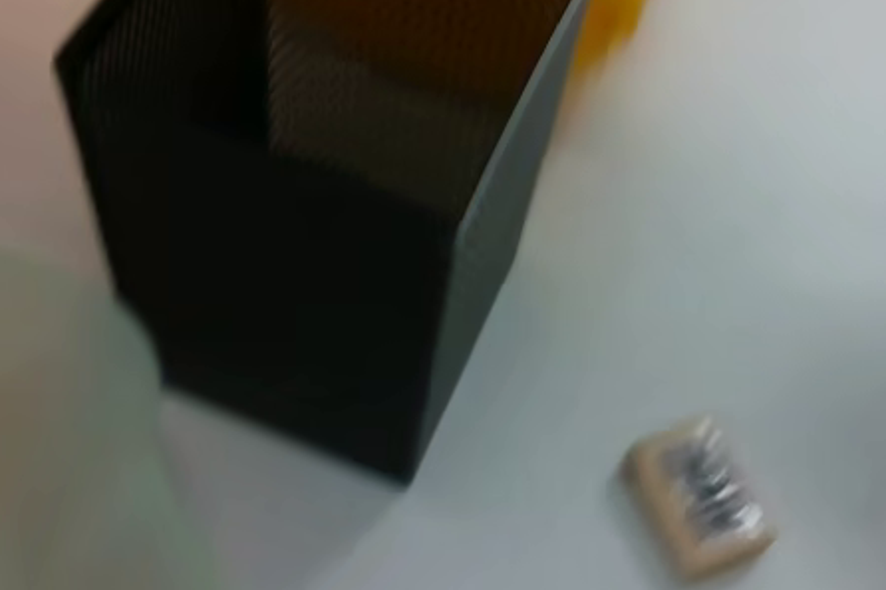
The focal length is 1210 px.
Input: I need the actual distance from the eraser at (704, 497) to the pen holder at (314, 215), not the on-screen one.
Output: About 0.125m.
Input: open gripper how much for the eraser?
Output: About 0.024m.
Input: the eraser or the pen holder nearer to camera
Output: The pen holder.
